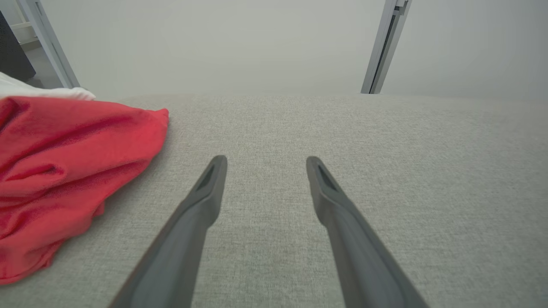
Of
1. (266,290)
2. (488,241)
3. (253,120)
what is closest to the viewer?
(266,290)

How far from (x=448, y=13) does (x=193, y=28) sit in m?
0.700

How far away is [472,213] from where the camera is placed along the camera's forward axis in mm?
172

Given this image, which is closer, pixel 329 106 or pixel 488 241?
pixel 488 241

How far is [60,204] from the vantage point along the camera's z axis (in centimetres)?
14.7

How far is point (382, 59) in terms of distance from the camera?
0.632 m

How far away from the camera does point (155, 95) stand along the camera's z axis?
397 mm

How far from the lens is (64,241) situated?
158 mm

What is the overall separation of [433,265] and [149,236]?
21.1 centimetres

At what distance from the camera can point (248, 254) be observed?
151mm

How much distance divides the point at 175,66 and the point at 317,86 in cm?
45.7

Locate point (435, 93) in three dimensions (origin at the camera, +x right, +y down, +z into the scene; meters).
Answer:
(0.535, -0.179, 0.680)

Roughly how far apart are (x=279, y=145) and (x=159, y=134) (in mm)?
133

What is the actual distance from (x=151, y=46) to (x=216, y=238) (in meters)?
0.678

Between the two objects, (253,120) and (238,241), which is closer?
(238,241)

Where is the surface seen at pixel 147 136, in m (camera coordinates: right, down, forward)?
(-0.130, -0.012, 0.215)

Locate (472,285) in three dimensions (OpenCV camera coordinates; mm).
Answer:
(135, 93, 133)

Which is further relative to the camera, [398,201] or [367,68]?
[367,68]

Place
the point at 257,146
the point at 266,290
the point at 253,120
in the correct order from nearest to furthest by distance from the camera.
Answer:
the point at 266,290 → the point at 257,146 → the point at 253,120

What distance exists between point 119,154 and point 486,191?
1.094ft

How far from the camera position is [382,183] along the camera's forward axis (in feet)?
0.652

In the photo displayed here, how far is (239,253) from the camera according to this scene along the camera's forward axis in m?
0.152

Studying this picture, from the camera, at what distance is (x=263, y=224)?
0.553 feet
